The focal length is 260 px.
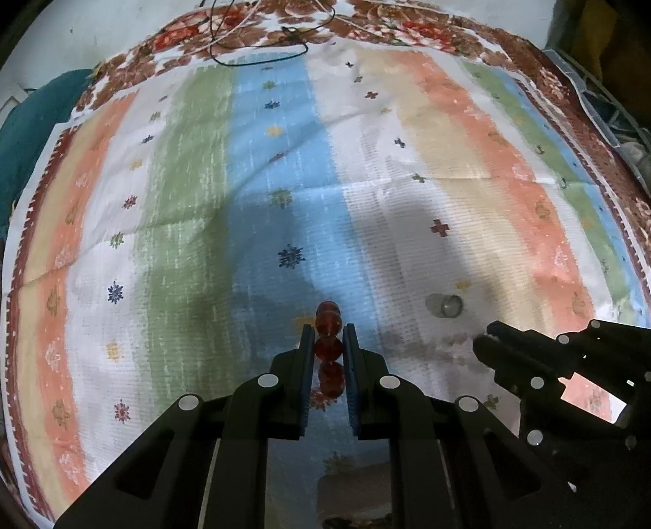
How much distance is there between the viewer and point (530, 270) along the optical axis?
220 mm

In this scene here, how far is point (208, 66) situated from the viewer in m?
0.361

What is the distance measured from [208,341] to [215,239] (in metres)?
0.093

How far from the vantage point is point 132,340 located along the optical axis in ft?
0.584

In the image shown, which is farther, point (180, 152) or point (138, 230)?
point (180, 152)

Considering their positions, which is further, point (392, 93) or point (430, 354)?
point (392, 93)

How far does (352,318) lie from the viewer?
19.9 cm

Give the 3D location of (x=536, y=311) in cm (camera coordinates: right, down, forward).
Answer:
(22.3, 4.8, 20.1)

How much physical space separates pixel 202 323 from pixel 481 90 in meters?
0.625

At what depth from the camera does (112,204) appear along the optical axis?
0.235 meters

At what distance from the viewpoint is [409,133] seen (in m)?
0.281

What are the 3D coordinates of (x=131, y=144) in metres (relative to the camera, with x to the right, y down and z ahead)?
(-0.292, -0.183, 0.275)

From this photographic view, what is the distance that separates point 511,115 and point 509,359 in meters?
0.518

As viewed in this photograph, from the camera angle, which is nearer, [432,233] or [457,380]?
[457,380]

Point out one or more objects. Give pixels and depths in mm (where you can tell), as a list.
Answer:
- striped cloth (197, 203): 236 mm
- black cord (230, 65)
- red bead bracelet (329, 349)

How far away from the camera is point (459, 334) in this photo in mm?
193

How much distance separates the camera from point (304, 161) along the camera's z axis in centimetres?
25.5

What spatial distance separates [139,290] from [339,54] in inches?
19.64
